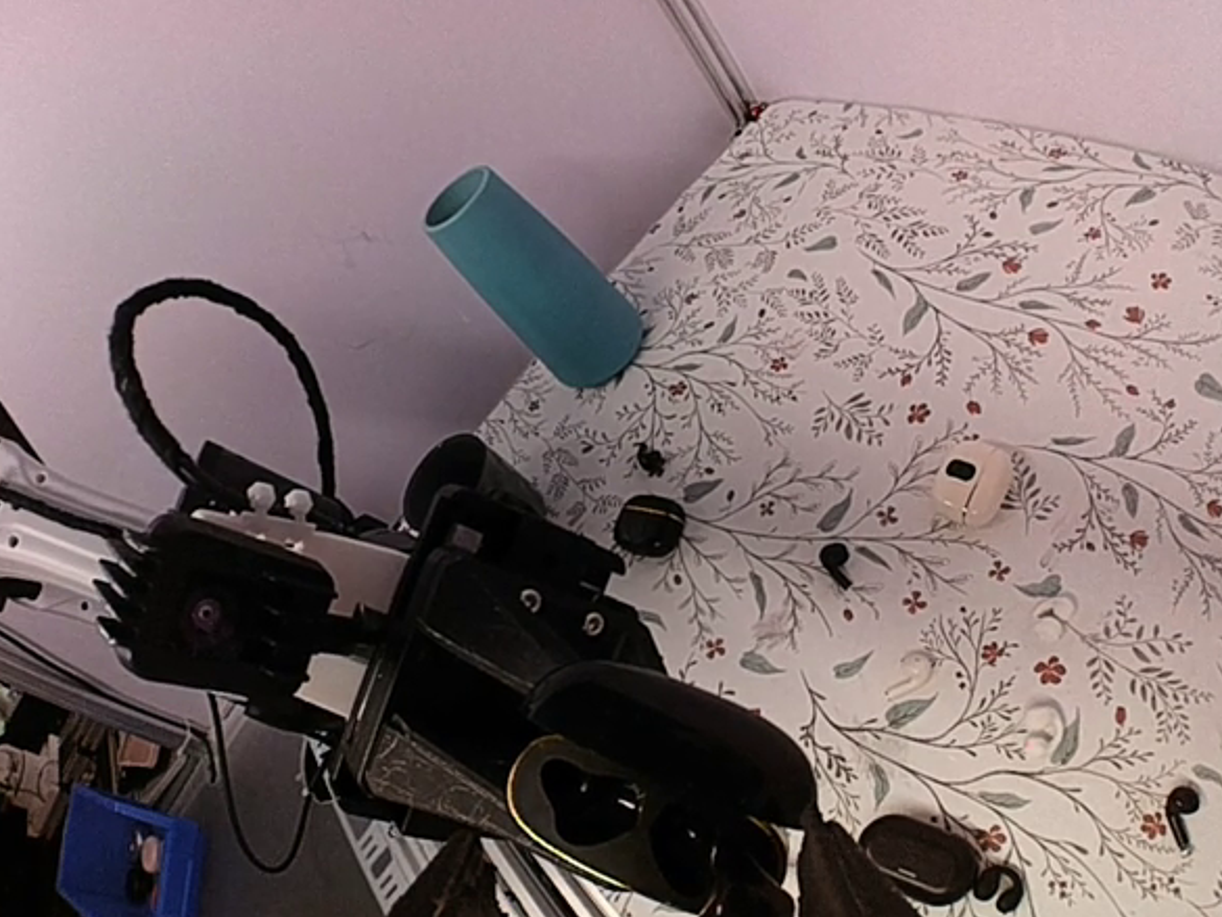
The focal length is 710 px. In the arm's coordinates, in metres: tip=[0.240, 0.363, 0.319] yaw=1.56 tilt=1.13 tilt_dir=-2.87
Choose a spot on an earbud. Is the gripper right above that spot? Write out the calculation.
Earbud: at (834, 556)
Where the gripper would land: (704, 867)
Offset right in the picture ≈ -0.034 m (measured in the arm's xy plane; from this camera angle, the point appears right of the landing spot)
Offset up in the picture ≈ 0.206 m
Picture right, in the arm's axes = (cos(yaw), sin(yaw)) = (cos(1.56), sin(1.56)) = (0.011, 1.000)
Picture up, in the arm's axes = (-sin(yaw), cos(yaw)) = (-1.000, 0.011)
Move = offset right * picture right + offset up * picture up = -0.034 * (0.011, 1.000) + 0.206 * (-1.000, 0.011) = (-0.206, -0.032) m
New position = tip + move = (0.240, 0.363) + (-0.206, -0.032) = (0.034, 0.331) m
Length of the move = sqrt((-0.206)^2 + (-0.032)^2) = 0.208 m
Lined up (within 0.02 m)? 0.208 >= 0.02, so no
